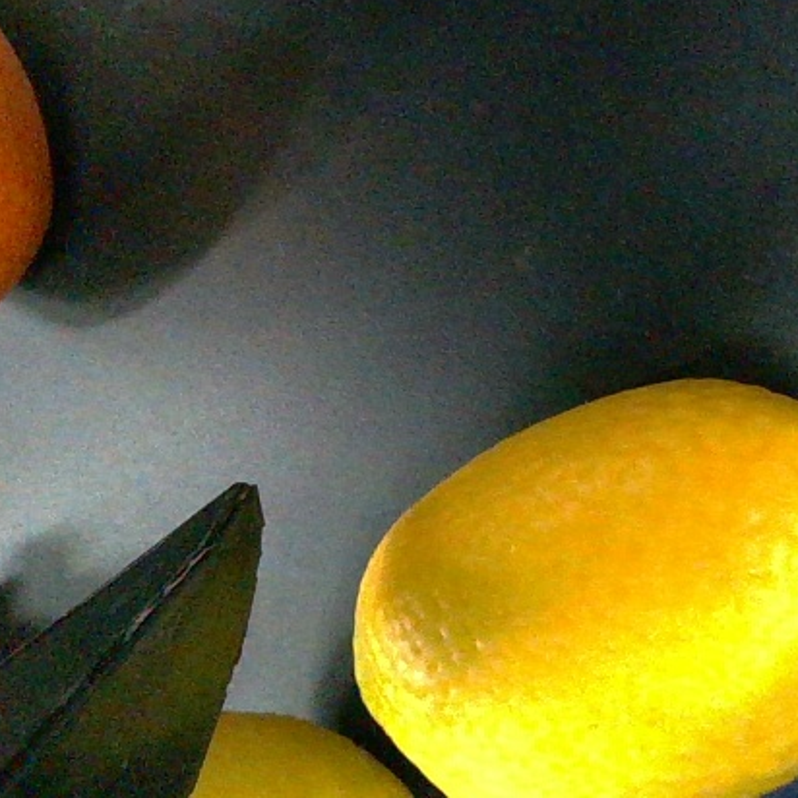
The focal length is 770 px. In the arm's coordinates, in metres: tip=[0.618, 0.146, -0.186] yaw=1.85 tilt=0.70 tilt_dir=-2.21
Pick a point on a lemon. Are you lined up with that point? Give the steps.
Lemon: at (642, 583)
Where the gripper would land if lowered straight down: (567, 515)
Offset right in the picture ≈ 0.014 m
Offset up in the picture ≈ -0.004 m
Picture right, in the arm's axes = (cos(yaw), sin(yaw)) = (cos(1.85), sin(1.85)) = (-0.276, 0.961)
Picture up, in the arm's axes = (-sin(yaw), cos(yaw)) = (-0.961, -0.276)
Move = offset right · picture right + offset up · picture up = 0.014 · (-0.276, 0.961) + (-0.004) · (-0.961, -0.276) = (0.000, 0.015) m
Goal = tip + move = (0.618, 0.146) + (0.000, 0.015) = (0.618, 0.161) m
Distance to move = √(0.000² + 0.015²) = 0.015 m
Lined up (within 0.02 m)? 0.015 < 0.02, so yes
